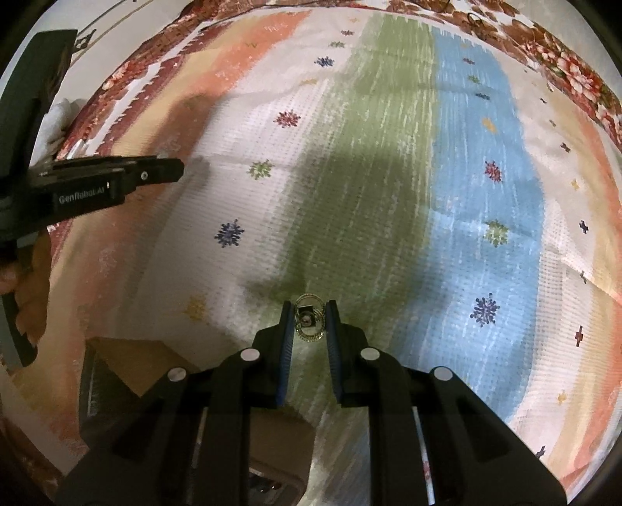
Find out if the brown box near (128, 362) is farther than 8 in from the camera No
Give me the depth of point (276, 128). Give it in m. The depth is 0.191 m.
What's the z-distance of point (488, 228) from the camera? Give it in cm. Around 14.2 cm.
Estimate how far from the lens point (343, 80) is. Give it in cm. Close to 20.3 cm.
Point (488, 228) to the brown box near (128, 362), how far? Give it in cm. My estimate is 25.1 cm.
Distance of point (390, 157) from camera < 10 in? Yes
